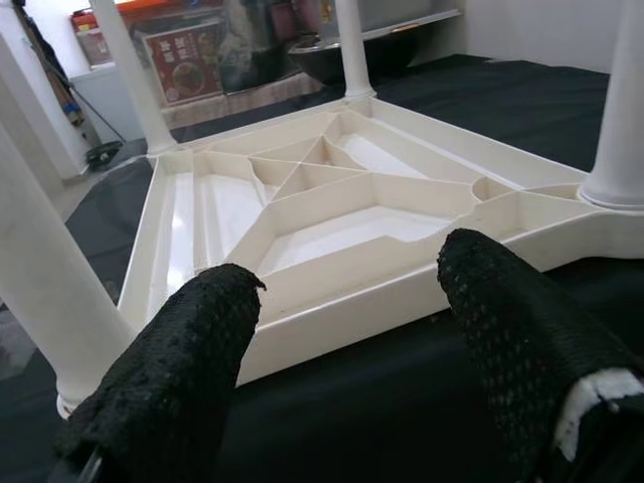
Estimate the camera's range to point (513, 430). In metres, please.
Around 0.071 m.
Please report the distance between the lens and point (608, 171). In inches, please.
Around 9.5 in.
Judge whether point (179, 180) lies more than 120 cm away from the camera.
No.
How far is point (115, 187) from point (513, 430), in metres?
Around 0.655 m.
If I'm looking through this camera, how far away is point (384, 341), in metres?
Around 0.230 m.
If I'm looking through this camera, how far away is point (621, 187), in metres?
Around 0.232 m.
